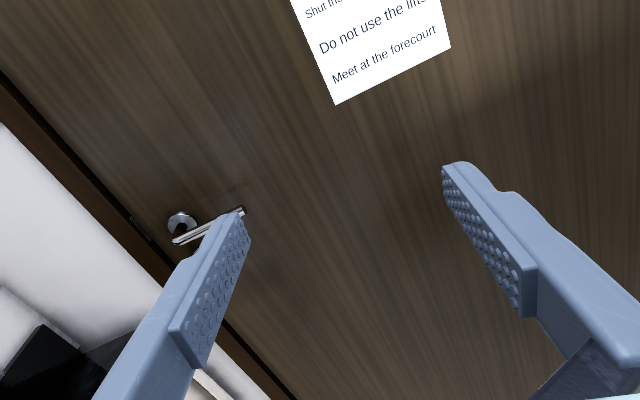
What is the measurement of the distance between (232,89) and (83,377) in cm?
59.5

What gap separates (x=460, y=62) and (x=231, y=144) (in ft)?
1.291

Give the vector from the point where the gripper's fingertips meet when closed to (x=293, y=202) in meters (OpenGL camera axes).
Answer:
(-0.057, -0.002, -0.482)

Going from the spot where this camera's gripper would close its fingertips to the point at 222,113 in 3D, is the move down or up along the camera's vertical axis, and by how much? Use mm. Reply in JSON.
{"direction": "up", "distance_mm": 139}

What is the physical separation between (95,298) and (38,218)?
0.191 metres

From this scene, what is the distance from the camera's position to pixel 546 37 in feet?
1.765

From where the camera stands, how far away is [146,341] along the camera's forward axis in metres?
0.081

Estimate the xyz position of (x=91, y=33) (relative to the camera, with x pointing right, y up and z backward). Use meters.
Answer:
(-0.311, 0.227, -0.456)

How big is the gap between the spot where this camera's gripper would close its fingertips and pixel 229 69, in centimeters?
43.8

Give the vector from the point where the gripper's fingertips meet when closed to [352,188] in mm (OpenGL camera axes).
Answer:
(52, 24, -484)

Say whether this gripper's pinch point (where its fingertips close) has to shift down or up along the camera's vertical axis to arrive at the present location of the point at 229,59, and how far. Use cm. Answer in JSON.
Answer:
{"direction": "up", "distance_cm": 20.9}

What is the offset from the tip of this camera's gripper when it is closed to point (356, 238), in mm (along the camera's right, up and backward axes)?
(65, -75, -538)

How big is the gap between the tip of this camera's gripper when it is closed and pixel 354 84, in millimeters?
442

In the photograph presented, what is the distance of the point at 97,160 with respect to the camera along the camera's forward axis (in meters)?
0.536

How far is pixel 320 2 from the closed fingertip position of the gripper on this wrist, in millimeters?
441

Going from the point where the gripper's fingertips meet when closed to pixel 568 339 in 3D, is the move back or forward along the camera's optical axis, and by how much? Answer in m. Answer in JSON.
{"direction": "back", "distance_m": 0.069}

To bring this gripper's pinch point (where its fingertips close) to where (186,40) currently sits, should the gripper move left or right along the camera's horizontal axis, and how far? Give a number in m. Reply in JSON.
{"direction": "left", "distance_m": 0.197}

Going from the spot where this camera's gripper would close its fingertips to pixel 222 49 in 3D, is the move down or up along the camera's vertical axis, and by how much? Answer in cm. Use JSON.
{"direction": "up", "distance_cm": 22.1}

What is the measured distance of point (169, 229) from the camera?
1.965ft

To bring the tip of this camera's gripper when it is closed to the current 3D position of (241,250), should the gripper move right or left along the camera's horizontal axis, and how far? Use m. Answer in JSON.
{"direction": "left", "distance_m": 0.039}
